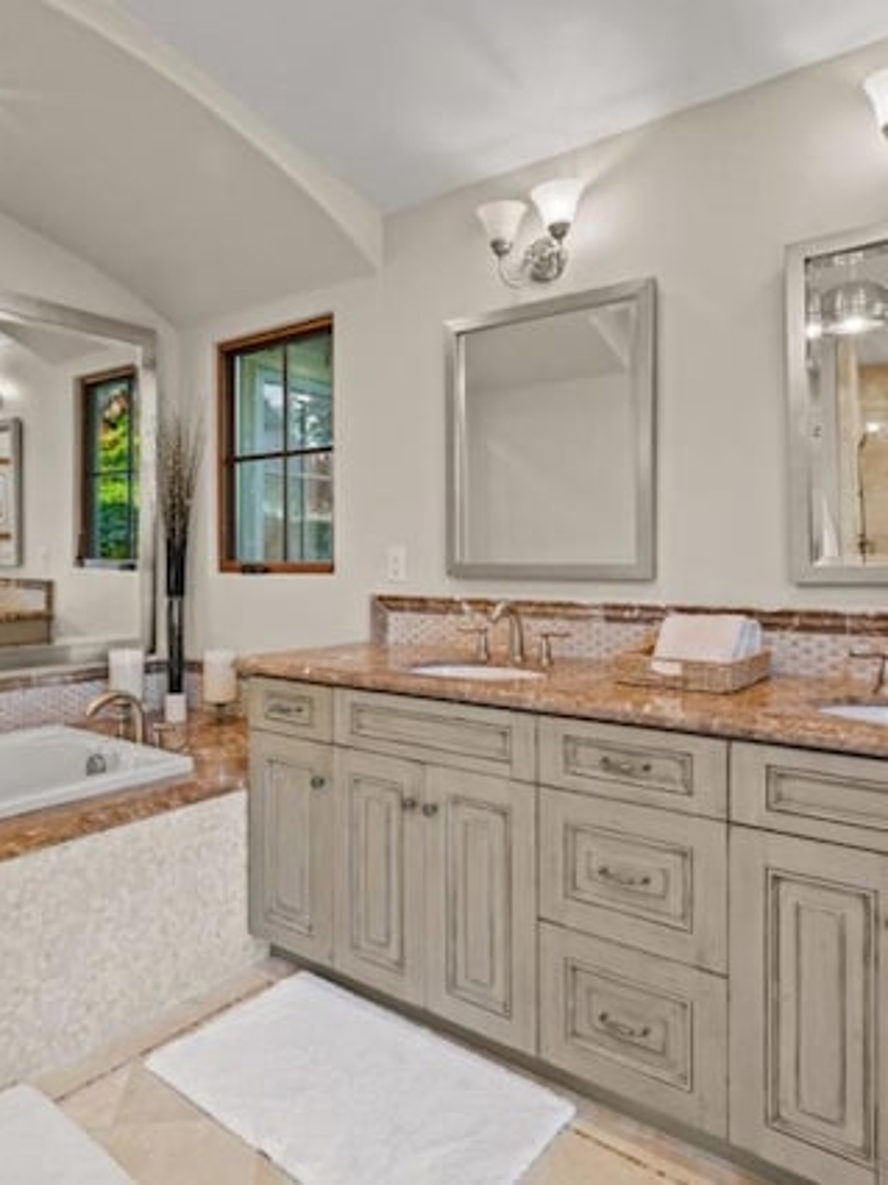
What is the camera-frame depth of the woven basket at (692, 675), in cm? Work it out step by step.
Edges: (612, 675), (770, 673)
Actual size across the view: about 35.0 cm
Apparent size = sqrt((770 - 612)^2 + (675 - 673)^2) = 158 px
Focal length: about 810 px
Distance from the camera = focal length * actual size / apparent size = 810 * 35.0 / 158 = 179.4 cm
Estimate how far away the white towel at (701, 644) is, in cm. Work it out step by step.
Edges: (654, 645), (763, 636)
Actual size across the view: about 25.3 cm
Apparent size = sqrt((763 - 654)^2 + (645 - 636)^2) = 109 px
Distance from the camera = focal length * actual size / apparent size = 810 * 25.3 / 109 = 188.0 cm
